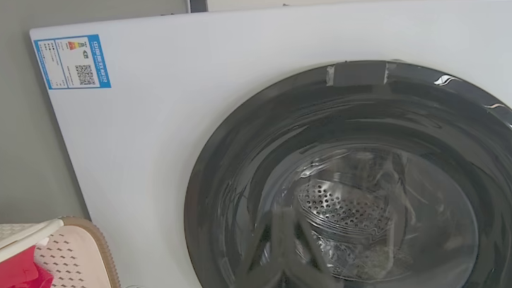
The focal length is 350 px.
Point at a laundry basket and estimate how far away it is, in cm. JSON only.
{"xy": [88, 265], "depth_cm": 46.4}
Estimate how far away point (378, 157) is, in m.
0.462
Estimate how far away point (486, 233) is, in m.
0.440
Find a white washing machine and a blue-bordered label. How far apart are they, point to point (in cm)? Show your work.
White washing machine: at (474, 129), depth ≈ 39.2 cm
Blue-bordered label: at (72, 59), depth ≈ 45.3 cm
Offset across the image ≈ 51.5 cm
Depth offset = 45.3 - 39.2 = 6.1 cm
Distance = √(offset across the image² + depth offset²) = √(51.5² + 6.1²) = 51.9 cm
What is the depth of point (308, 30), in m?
0.400
